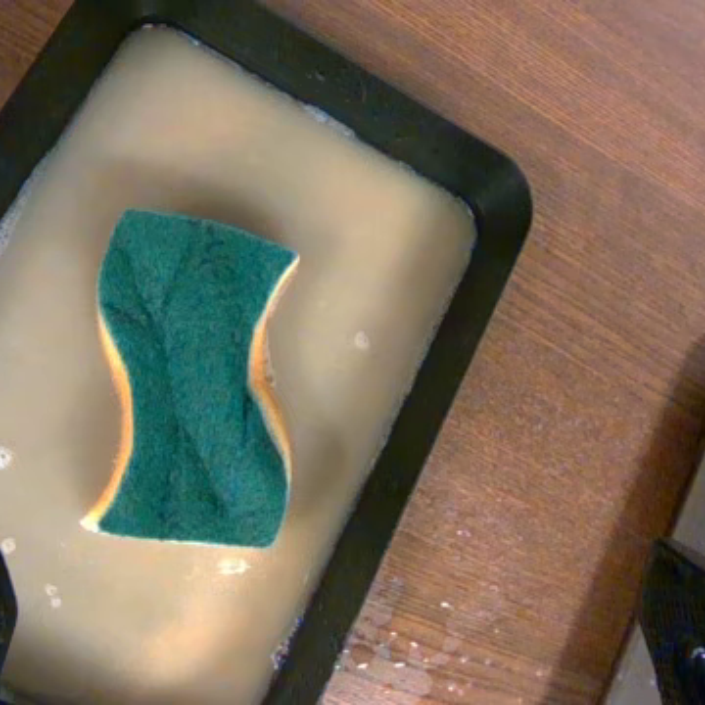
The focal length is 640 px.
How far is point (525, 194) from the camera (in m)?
0.255
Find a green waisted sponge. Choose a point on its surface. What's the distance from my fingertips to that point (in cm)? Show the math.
Where the fingertips would meet: pixel (322, 579), depth ≈ 9.5 cm
Green waisted sponge: pixel (192, 277), depth ≈ 22.9 cm
Ahead = object depth - fingertip depth = 22.9 - 9.5 = 13.4 cm
Right of the fingertips ≈ -4.8 cm
Down from the fingertips ≈ -6.2 cm
Straight-line distance = √(ahead² + right² + down²) = √(13.4² + (-4.8)² + (-6.2)²) = 15.5 cm
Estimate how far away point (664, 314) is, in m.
0.315
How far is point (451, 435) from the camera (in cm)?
28.2
